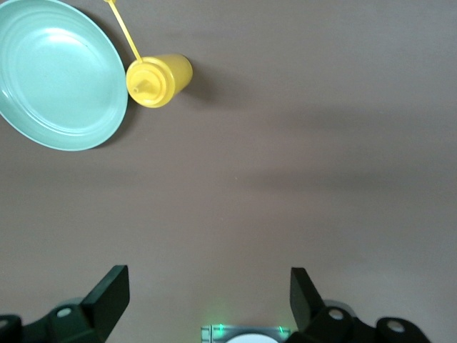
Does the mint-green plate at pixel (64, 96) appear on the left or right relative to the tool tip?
left
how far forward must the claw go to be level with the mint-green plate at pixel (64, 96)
10.2 in
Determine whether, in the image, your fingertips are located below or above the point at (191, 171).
below
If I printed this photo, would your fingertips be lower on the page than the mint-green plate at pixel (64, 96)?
yes
